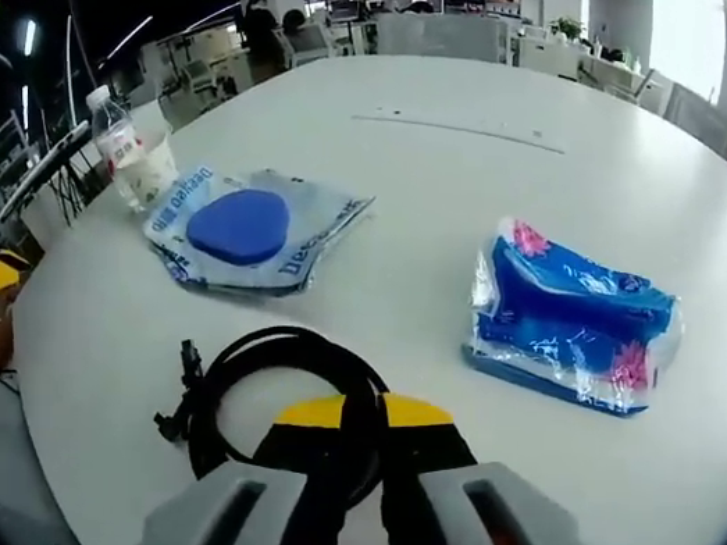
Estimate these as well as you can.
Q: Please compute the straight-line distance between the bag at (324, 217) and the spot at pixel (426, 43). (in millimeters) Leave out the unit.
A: 972
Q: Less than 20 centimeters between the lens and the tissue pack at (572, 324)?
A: yes
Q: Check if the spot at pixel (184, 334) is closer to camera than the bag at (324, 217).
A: yes
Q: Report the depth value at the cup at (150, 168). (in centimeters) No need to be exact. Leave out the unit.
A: 22
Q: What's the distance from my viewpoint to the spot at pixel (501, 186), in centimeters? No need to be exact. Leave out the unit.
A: 25
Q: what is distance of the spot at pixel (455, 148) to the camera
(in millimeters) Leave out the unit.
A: 306
